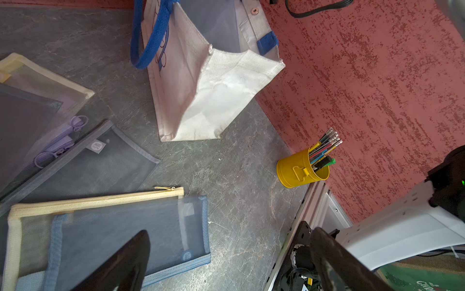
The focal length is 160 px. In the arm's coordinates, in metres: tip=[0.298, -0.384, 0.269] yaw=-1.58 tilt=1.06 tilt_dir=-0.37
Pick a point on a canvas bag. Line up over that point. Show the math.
Canvas bag: at (205, 81)
Where the gripper would land: (152, 236)
Offset right in the image ≈ 0.000 m
Offset up in the image ≈ 0.182 m
Image right, in the arm's axes = (cos(yaw), sin(yaw)) = (cos(-1.58), sin(-1.58)) = (-0.009, -1.000)
Image up, in the arm's axes = (-sin(yaw), cos(yaw)) = (1.000, -0.009)
Move = offset right × image right + offset up × image up = 0.000 × (-0.009, -1.000) + 0.182 × (1.000, -0.009) = (0.182, -0.002) m
New position = tip + move = (0.298, -0.384) + (0.182, -0.002) = (0.480, -0.386) m
Length of the move = √(0.182² + (-0.002)²) = 0.182 m
Lined up to begin with (within 0.02 m)? 0.182 ≥ 0.02, so no
